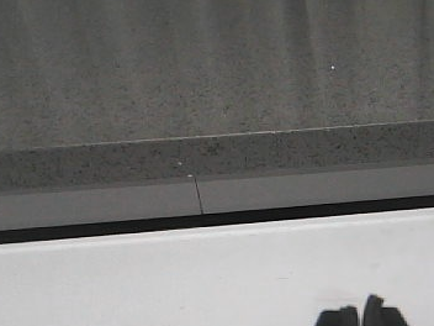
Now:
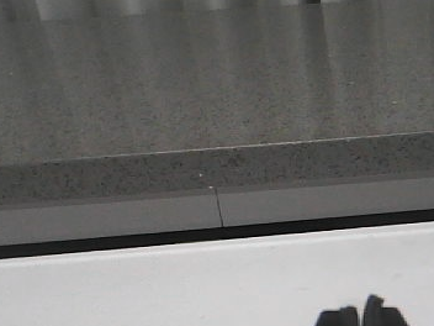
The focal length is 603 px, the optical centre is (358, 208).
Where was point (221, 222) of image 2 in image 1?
[200, 210]
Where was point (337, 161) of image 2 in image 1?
[316, 150]
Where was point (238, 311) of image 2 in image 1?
[218, 301]
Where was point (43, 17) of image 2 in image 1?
out of view
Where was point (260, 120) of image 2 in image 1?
[240, 107]
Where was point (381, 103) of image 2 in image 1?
[361, 90]
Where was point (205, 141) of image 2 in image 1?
[184, 129]
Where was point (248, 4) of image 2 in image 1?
out of view
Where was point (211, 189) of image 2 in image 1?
[190, 177]
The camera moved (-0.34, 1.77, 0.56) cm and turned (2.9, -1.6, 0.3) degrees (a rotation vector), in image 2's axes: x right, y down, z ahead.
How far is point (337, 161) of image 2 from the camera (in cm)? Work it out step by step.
In image 1: (316, 150)
Lens distortion: small
With the camera's turn undone = (316, 150) rotated by (-2.9, 1.6, -0.3) degrees = (333, 181)
Shift in y = 181 − 161 = 20 px
Pixels from centre = 181 − 208 = -27 px
Depth = (focal length × move down − pixels from centre × move ahead) / shift = (603 × 1.77 − (-27) × 0.56) / 20 = (1067.31 − (-15.12)) / 20 = 1082.43 / 20 = 54.1 cm
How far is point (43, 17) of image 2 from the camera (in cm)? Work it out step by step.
In image 1: out of view, so can't triangulate
Estimated depth ≈ 106.7 cm
